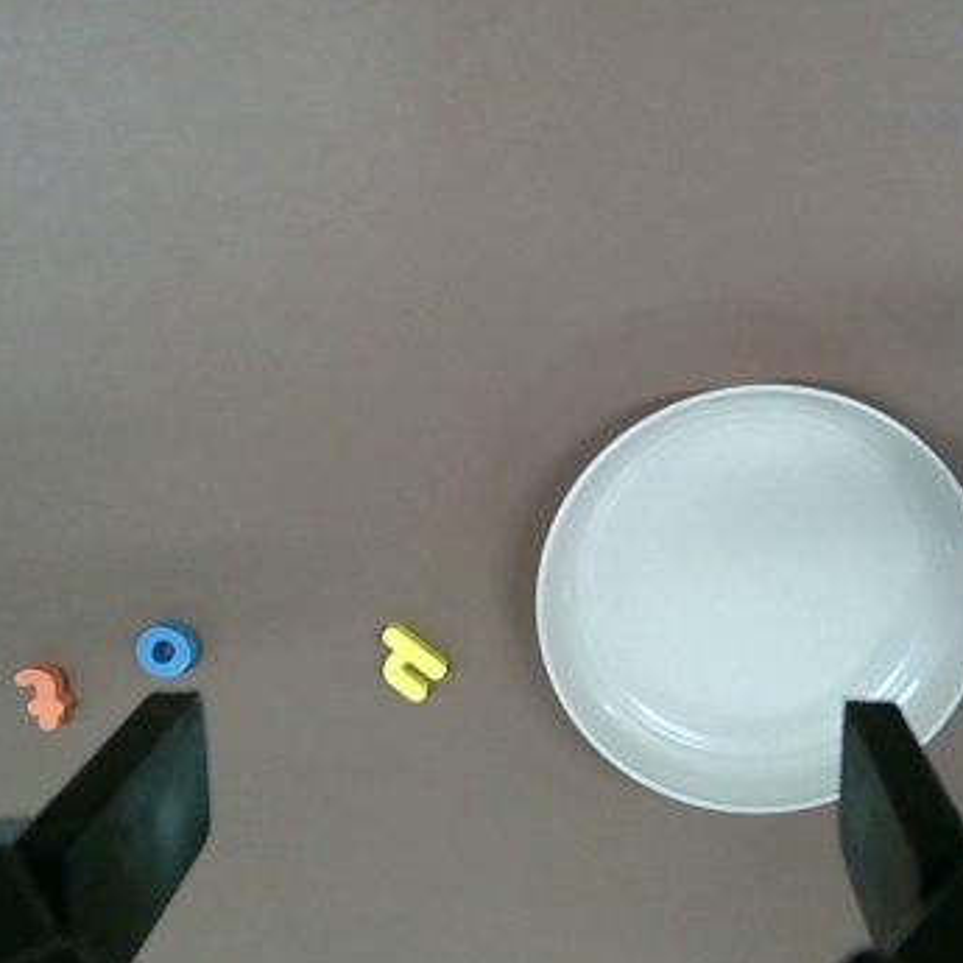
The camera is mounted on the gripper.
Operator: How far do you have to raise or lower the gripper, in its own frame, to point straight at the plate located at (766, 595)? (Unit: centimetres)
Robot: 9.8 down
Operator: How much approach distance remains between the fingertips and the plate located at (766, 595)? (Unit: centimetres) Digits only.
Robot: 31.6
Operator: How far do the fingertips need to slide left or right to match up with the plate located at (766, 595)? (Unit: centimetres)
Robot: 8.7 to the right
